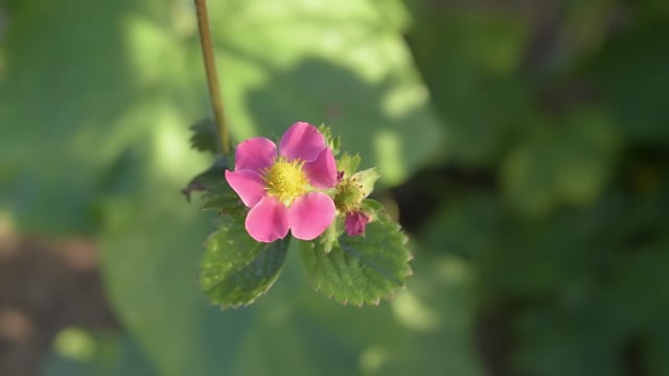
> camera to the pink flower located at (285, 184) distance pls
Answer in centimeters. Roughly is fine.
33 centimetres
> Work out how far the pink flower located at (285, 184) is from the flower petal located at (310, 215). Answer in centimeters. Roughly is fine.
1 centimetre
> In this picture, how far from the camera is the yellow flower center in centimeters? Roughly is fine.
33 centimetres
